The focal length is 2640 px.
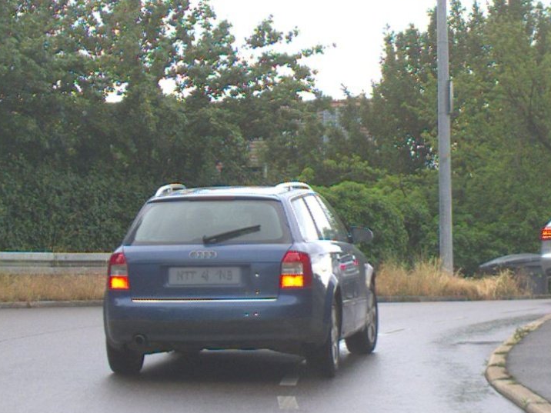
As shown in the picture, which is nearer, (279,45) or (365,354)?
(365,354)

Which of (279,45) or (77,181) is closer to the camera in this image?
(77,181)

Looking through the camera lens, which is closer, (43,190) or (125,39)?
(43,190)

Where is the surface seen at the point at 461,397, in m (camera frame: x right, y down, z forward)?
(1.25, 1.28, 17.83)

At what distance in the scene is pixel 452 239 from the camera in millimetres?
47247

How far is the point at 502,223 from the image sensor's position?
47826 mm

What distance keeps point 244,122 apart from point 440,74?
1133 cm

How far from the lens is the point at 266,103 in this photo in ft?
143

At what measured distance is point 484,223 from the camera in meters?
47.4

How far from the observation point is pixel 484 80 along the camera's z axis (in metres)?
47.8

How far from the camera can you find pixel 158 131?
4252 centimetres

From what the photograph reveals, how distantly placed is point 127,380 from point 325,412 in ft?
9.47

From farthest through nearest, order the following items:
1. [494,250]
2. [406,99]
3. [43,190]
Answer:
1. [406,99]
2. [494,250]
3. [43,190]

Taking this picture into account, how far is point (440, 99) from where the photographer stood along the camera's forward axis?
52.9m

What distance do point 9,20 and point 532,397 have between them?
75.1 feet

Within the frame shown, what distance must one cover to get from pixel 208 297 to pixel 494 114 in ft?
98.0

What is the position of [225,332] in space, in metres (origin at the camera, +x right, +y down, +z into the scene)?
(-0.35, 0.89, 18.73)

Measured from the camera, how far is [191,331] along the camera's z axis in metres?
18.9

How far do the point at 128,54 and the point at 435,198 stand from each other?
9643 millimetres

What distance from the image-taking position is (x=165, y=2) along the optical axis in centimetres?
4241

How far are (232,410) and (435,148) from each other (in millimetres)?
37212

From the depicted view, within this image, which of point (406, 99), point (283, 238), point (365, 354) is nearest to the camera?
point (283, 238)

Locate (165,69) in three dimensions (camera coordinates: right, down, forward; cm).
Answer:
(-183, -227, 4404)
